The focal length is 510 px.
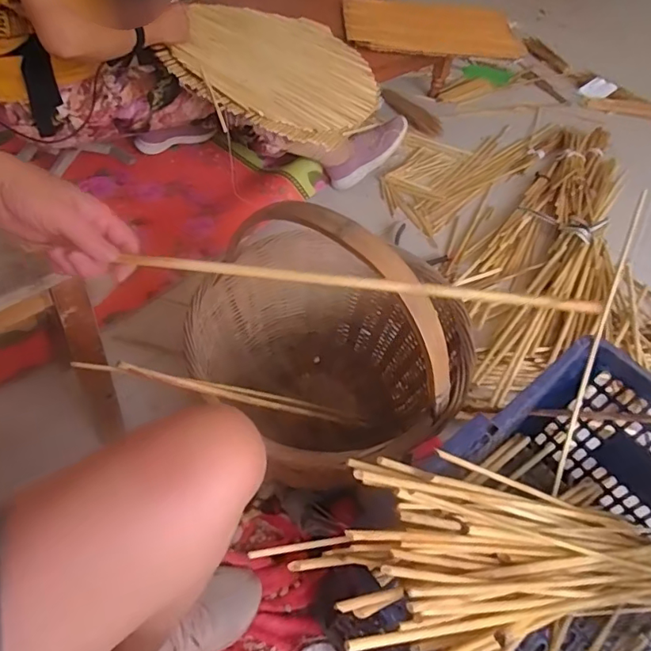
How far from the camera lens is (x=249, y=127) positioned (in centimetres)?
123.3

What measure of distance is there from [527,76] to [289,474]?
193.2cm

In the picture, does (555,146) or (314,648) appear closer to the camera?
(314,648)

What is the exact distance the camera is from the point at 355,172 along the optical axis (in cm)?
137.9

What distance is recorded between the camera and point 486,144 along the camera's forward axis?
65.69 inches

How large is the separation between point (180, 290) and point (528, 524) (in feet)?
2.62

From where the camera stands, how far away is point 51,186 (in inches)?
15.93

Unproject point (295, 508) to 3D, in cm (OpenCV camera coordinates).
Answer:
(-4.8, 27.7, 82.7)

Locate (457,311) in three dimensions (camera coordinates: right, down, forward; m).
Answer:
(0.207, -0.026, 0.833)

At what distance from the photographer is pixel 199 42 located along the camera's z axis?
116.5 centimetres

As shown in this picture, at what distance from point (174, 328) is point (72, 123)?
0.52 metres

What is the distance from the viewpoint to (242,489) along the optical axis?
0.44 meters

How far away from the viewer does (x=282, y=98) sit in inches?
46.54

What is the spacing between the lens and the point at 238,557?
2.586ft

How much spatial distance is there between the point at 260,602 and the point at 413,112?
1.54m

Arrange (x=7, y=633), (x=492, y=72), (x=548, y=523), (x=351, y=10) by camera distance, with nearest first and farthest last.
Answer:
(x=7, y=633), (x=548, y=523), (x=351, y=10), (x=492, y=72)

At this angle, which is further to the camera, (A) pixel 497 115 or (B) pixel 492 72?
(B) pixel 492 72

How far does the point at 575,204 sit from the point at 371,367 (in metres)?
0.83

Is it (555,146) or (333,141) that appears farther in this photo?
(555,146)

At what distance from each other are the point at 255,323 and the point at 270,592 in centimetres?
43.6

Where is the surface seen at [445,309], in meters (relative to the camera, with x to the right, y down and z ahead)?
(0.190, -0.030, 0.842)

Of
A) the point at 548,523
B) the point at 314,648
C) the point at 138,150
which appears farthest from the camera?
the point at 138,150

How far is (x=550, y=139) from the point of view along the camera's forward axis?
1706 millimetres
